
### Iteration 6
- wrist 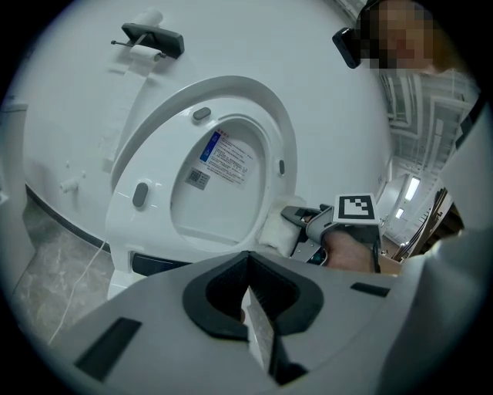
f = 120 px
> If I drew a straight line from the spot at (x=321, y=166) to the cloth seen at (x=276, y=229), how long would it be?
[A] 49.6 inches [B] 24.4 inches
B
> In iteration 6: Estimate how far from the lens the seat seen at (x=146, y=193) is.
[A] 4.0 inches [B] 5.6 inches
B

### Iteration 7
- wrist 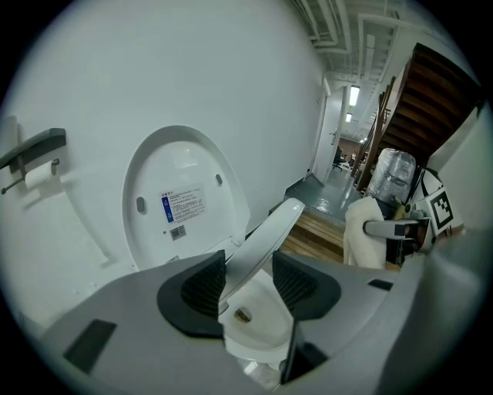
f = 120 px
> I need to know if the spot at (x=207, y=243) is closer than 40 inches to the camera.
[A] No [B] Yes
B

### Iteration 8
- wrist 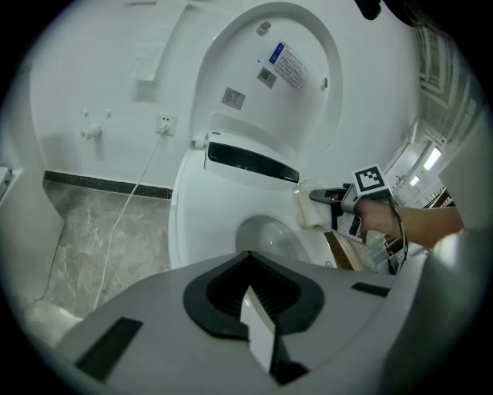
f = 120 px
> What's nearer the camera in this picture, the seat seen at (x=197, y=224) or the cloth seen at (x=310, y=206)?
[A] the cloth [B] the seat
B
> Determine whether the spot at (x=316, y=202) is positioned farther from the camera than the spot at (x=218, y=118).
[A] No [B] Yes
B
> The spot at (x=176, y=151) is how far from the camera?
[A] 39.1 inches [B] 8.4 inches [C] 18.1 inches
C
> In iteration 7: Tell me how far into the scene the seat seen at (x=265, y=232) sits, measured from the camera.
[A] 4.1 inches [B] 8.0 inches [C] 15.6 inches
A
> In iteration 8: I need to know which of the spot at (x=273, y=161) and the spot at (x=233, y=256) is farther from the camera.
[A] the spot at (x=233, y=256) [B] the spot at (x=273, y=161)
B
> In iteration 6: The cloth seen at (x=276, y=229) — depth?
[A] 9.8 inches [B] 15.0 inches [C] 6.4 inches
A
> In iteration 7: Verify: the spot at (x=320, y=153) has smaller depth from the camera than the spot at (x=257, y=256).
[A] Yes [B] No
B
